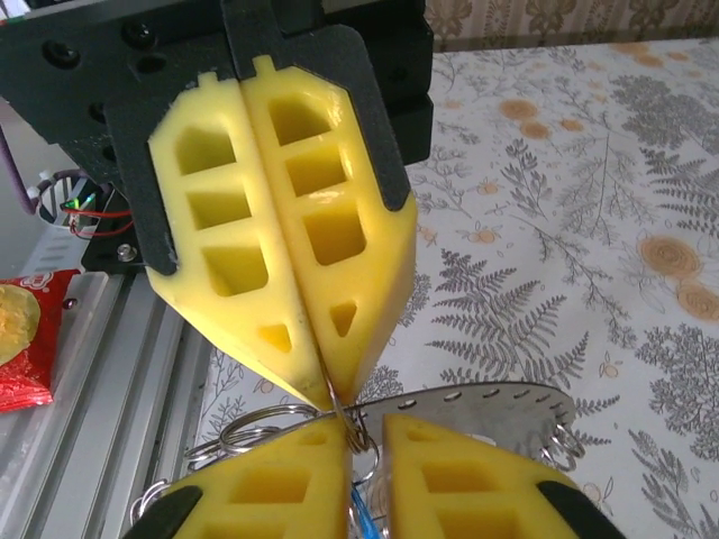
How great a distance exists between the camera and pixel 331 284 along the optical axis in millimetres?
79

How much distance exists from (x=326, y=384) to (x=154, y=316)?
25.7 centimetres

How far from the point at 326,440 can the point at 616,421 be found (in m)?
0.22

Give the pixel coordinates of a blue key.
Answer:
(362, 511)

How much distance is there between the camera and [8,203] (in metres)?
0.38

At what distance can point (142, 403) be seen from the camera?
257 millimetres

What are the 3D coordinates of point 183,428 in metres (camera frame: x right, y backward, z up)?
(-0.104, -0.252, -0.092)

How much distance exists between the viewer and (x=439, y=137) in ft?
1.39

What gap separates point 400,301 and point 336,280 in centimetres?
1.7

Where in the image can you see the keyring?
(361, 435)

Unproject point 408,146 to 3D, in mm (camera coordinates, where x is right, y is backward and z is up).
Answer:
(15, -141, 40)

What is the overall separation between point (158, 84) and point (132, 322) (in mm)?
247

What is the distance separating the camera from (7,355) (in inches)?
9.85

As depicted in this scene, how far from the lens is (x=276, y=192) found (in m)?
0.08

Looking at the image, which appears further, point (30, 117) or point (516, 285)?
point (516, 285)

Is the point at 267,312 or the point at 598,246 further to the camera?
the point at 598,246

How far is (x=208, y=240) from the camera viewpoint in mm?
79

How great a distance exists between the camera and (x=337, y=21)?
0.11 meters

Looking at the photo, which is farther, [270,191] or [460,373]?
[460,373]
